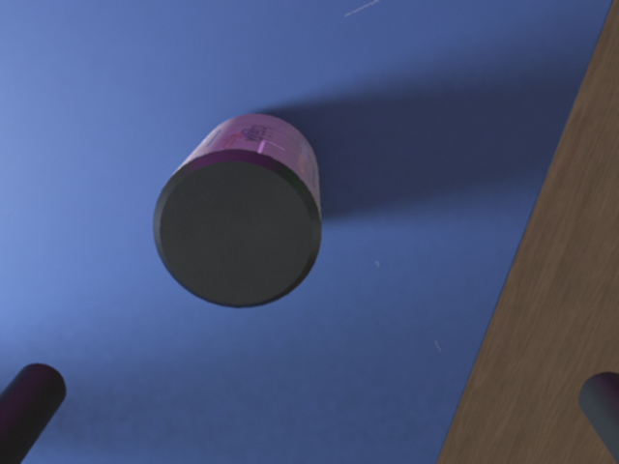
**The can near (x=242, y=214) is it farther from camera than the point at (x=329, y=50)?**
no

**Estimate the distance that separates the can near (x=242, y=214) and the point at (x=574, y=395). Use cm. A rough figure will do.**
132 centimeters

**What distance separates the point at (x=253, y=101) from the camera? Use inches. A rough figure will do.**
13 inches

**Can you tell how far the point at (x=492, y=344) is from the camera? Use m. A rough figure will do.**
1.28 meters

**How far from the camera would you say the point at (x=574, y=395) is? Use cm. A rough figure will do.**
133 centimeters

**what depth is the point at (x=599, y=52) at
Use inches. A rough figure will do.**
42 inches

